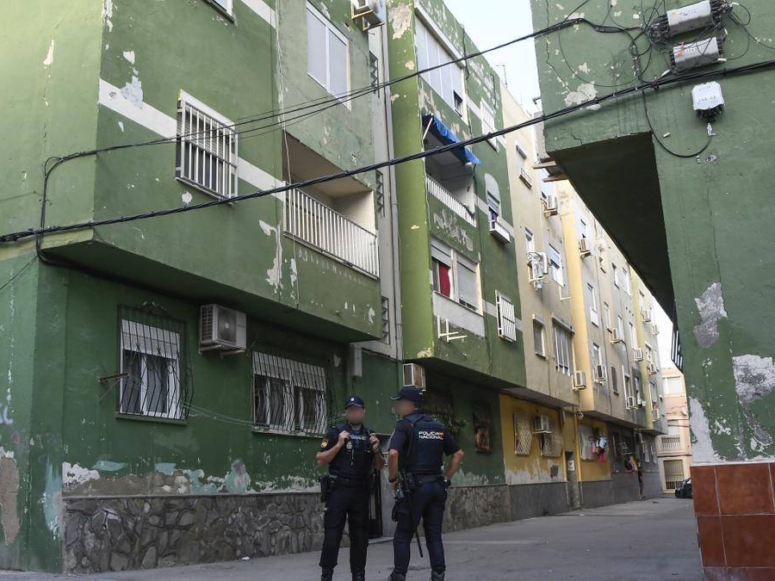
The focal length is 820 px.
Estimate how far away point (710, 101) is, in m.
7.508
